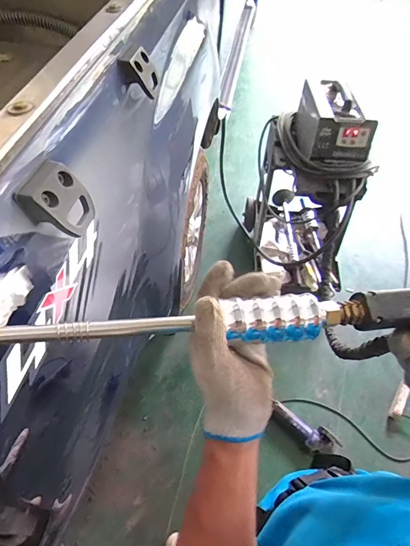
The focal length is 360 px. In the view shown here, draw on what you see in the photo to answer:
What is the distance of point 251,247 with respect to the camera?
180.3cm

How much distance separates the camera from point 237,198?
2.25 meters

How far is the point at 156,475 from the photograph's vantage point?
129.4 cm

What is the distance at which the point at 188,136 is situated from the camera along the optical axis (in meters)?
1.01

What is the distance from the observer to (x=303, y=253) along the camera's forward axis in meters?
1.76

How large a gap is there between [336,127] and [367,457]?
1.19 m

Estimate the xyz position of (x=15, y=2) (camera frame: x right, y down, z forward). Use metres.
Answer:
(-0.782, -1.115, 1.482)

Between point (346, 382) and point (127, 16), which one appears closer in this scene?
point (127, 16)

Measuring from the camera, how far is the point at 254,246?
5.897 ft

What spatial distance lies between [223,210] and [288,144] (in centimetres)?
74.9

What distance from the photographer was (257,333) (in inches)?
13.18

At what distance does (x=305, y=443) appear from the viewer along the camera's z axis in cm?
133.5

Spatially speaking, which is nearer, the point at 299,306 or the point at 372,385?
the point at 299,306

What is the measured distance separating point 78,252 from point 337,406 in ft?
4.33

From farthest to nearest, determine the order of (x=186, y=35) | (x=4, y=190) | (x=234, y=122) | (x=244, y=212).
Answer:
(x=234, y=122) → (x=244, y=212) → (x=186, y=35) → (x=4, y=190)

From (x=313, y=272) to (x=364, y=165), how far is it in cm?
54.8

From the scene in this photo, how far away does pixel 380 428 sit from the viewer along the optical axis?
4.617 feet

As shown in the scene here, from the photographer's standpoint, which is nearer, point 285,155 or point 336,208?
point 336,208

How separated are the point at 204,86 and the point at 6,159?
107.6 cm

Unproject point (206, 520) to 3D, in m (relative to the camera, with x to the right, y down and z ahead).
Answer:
(0.001, 0.227, 0.330)

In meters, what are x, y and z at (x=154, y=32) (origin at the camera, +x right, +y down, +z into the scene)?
(-0.110, -0.530, 0.793)

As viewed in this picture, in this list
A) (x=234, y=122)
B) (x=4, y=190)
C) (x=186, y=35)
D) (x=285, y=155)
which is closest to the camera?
(x=4, y=190)

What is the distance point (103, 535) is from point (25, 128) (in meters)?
1.30
